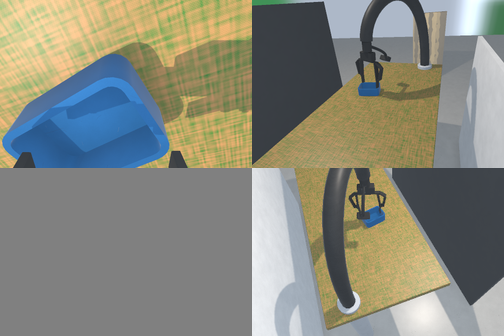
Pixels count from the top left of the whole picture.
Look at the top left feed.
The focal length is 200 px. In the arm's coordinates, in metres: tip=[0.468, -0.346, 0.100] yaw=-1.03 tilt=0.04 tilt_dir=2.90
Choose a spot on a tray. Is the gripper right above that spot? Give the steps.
Tray: at (90, 126)
Spot straight below the gripper: (105, 119)
Error right in the image: about -0.014 m
Error up in the image: about -0.008 m
Image right, in the arm's axes = (cos(yaw), sin(yaw)) = (cos(-1.03), sin(-1.03)) = (0.515, -0.857)
Image up, in the arm's axes = (-sin(yaw), cos(yaw)) = (0.857, 0.515)
Move = error right * image right + error up * image up = -0.014 * (0.515, -0.857) + (-0.008) * (0.857, 0.515) = (-0.014, 0.008) m
Target = tip + move = (0.468, -0.346) + (-0.014, 0.008) = (0.454, -0.338) m
Length of the move = sqrt((-0.014)^2 + 0.008^2) = 0.016 m
Lined up (within 0.02 m)? 0.016 < 0.02, so yes
